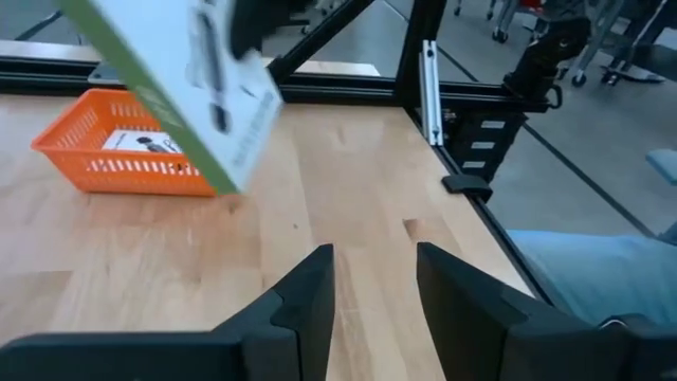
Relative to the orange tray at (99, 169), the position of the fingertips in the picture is lower.
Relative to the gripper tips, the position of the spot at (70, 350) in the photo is lower.
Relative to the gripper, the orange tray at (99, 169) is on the left.
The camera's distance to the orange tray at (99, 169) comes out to 30cm.
